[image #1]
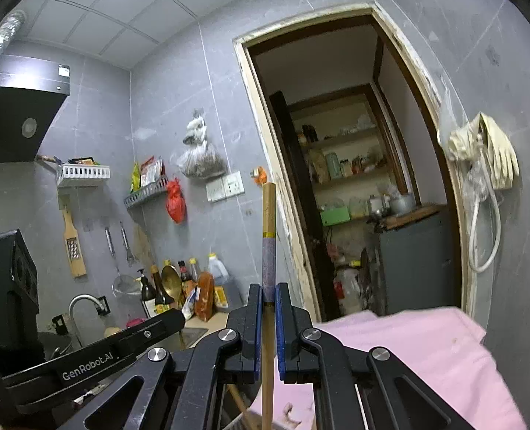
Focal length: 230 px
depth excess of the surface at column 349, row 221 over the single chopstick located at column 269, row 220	190 cm.
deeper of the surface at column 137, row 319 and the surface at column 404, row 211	The surface at column 404, row 211.
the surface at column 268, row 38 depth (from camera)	88 cm.
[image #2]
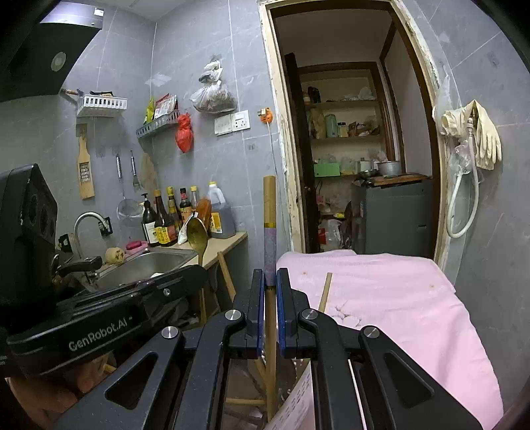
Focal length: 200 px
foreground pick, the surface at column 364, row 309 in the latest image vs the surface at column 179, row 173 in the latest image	The surface at column 364, row 309 in the latest image.
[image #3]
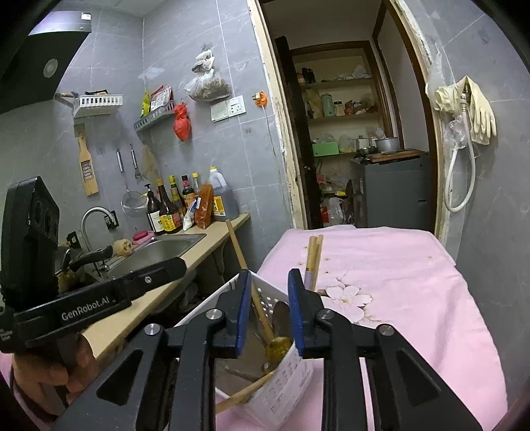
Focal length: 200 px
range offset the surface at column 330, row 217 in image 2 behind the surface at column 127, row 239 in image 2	110 cm.
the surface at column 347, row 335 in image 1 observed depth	48 cm.
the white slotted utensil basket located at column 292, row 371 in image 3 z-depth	14 cm.
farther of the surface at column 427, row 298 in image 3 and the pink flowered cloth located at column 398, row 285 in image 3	The pink flowered cloth located at column 398, row 285 in image 3.
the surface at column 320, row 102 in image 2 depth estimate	177 cm.
